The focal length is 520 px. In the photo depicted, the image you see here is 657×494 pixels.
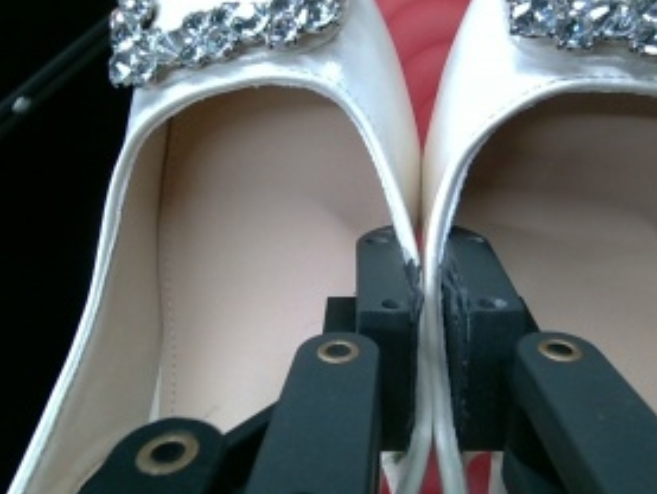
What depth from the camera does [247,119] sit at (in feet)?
0.519

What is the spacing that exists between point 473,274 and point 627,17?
0.173 feet

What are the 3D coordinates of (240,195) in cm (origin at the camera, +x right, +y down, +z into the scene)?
(-2.7, -1.6, 16.2)

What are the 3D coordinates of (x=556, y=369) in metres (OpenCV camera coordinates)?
(0.029, 0.016, 0.064)

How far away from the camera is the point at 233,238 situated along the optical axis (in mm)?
163

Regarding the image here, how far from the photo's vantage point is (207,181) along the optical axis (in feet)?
0.527

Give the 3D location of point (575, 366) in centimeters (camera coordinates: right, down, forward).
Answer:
(3.2, 1.5, 6.4)

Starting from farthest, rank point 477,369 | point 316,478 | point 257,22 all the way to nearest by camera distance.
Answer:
1. point 257,22
2. point 477,369
3. point 316,478

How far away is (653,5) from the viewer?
0.275 ft

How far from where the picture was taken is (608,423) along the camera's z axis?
0.054 meters

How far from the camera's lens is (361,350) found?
0.069 m

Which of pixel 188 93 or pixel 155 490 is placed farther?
pixel 188 93

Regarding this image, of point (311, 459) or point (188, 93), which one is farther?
point (188, 93)

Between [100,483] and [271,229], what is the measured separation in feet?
0.366

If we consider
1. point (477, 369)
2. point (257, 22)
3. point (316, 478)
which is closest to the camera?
point (316, 478)

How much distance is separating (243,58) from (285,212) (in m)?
0.061

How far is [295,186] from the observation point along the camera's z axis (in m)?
0.161

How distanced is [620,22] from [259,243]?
113mm

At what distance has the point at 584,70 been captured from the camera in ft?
0.291

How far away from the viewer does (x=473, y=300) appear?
75mm
